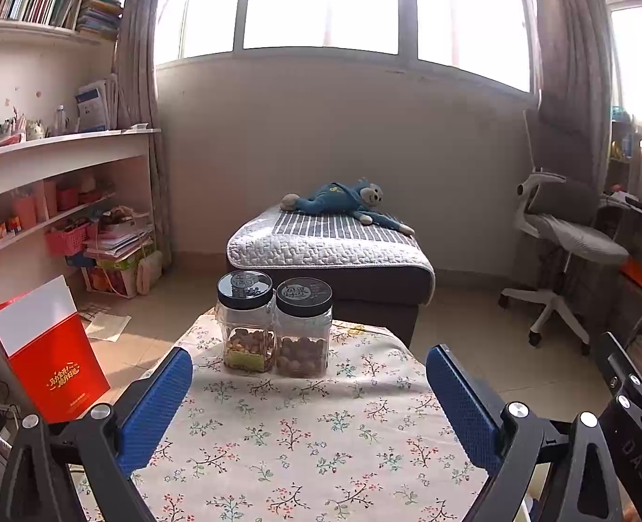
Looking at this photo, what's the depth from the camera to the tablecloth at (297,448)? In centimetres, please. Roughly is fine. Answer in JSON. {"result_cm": 36}
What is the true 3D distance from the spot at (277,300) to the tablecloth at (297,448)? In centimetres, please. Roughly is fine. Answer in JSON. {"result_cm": 24}
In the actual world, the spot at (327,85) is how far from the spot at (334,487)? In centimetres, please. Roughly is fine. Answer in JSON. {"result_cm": 135}
